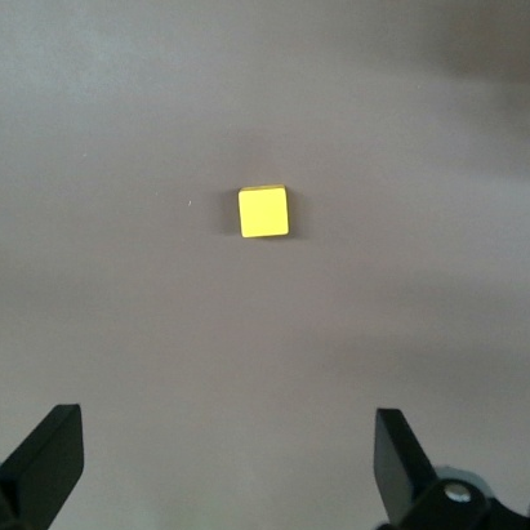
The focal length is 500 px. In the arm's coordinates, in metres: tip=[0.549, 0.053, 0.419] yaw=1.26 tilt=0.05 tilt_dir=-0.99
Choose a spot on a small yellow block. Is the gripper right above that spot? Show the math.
Small yellow block: at (265, 210)
Where the gripper would land: (264, 237)
Offset right in the image ≈ 0.001 m
Offset up in the image ≈ 0.030 m
Image right, in the arm's axes = (cos(yaw), sin(yaw)) = (cos(1.26), sin(1.26)) = (0.306, 0.952)
Image up, in the arm's axes = (-sin(yaw), cos(yaw)) = (-0.952, 0.306)
Move = offset right × image right + offset up × image up = 0.001 × (0.306, 0.952) + 0.030 × (-0.952, 0.306) = (-0.028, 0.010) m
New position = tip + move = (0.549, 0.053) + (-0.028, 0.010) = (0.521, 0.063) m
Distance to move = √((-0.028)² + 0.010²) = 0.030 m
Lined up (within 0.02 m)? 0.030 ≥ 0.02, so no
